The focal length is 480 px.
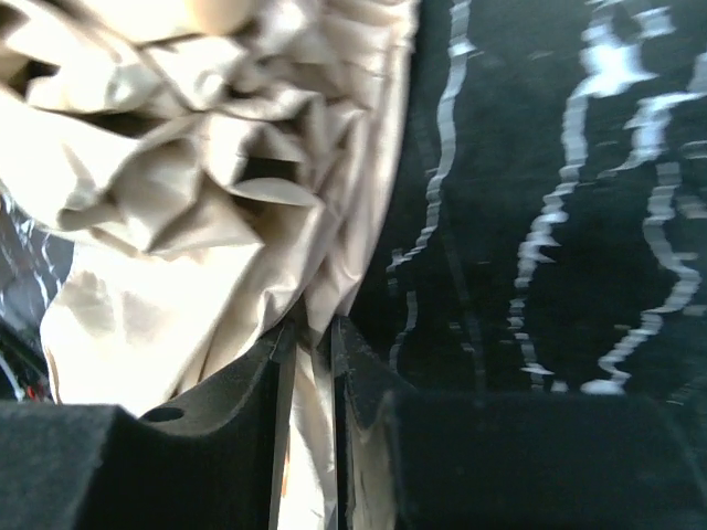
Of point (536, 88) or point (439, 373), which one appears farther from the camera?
point (439, 373)

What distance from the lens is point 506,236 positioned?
0.110 meters

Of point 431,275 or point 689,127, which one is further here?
point 431,275

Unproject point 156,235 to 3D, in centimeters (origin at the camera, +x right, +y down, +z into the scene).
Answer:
(-4.0, -0.6, 9.5)

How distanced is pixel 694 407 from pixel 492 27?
87mm

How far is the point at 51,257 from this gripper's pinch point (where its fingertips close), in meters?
0.227

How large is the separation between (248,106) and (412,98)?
0.039 meters

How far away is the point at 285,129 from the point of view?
104mm

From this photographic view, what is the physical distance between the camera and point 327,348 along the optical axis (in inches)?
5.81

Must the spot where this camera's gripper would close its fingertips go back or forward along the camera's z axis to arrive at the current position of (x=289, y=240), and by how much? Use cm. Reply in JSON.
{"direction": "back", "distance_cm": 2.8}

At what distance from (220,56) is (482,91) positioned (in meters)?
0.053

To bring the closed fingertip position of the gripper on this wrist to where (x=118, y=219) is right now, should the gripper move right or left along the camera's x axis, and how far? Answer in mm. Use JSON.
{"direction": "left", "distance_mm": 32}

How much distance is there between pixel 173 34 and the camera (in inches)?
3.18

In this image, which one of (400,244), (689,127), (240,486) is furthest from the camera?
(400,244)

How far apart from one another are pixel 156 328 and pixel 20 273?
0.931ft

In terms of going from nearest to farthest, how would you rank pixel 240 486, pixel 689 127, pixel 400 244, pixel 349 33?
pixel 240 486 < pixel 689 127 < pixel 349 33 < pixel 400 244

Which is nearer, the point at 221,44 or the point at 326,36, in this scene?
the point at 221,44

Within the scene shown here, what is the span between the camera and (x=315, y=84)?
0.357 feet

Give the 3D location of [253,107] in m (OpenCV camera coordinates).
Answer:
(-0.020, -0.031, 0.095)

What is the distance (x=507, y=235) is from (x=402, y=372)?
57 mm

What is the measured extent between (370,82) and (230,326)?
7.2 centimetres

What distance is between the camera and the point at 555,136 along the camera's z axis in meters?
0.096

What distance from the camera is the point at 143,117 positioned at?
0.087 metres

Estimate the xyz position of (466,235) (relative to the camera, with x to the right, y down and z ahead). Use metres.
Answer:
(0.027, -0.007, 0.116)

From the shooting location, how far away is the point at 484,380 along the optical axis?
0.128 meters

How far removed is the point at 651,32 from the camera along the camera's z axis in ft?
0.267

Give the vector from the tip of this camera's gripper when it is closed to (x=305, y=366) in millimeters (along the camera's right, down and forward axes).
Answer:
(-2, 13, 2)
